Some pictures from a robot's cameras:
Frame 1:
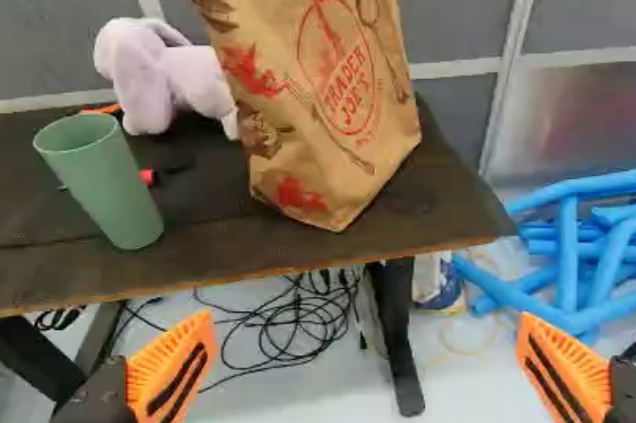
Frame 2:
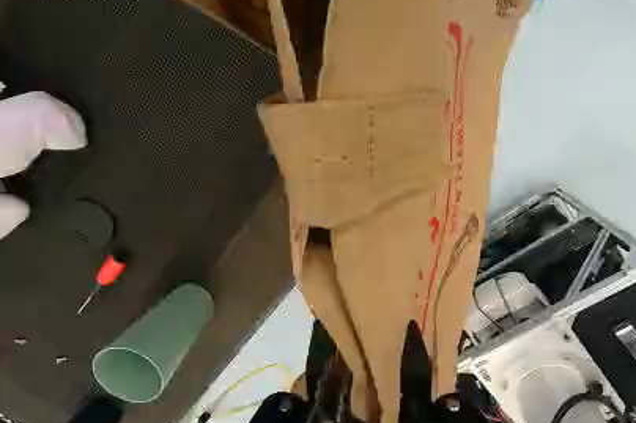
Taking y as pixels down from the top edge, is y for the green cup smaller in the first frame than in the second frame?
yes
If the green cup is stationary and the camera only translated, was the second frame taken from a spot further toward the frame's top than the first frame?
yes
